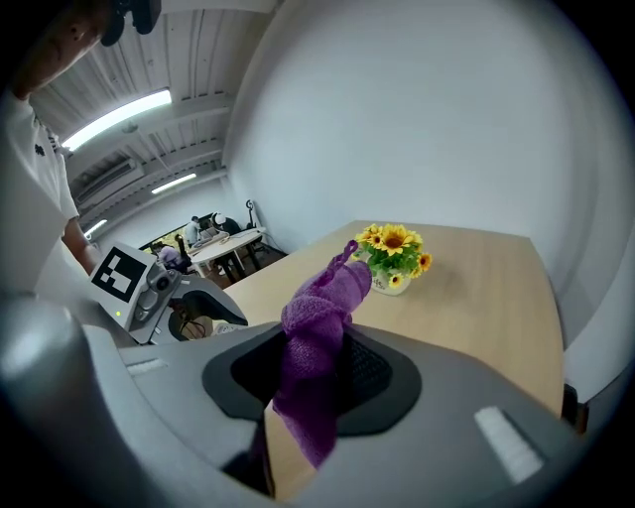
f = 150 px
Query: In this picture, how far from the camera is pixel (190, 194) (m)? Format: JSON
Result: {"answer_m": 3.640}
Query: How far is pixel (314, 336) from me, looking through this camera (m)? Format: JSON
Result: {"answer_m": 0.080}
Query: I'd like to know how much farther pixel (311, 181) is than pixel (338, 312) from where the camera is. Use m. Format: JSON
Result: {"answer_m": 1.181}
Query: is pixel (281, 364) closer than 0.15 meters to the camera
Format: JSON
Result: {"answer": true}
Query: Camera-to-pixel (205, 184) range (m)? Format: JSON
Result: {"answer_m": 3.836}
Query: Please report the distance between the lens and pixel (301, 333). Use m. Format: JSON
Result: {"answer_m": 0.082}
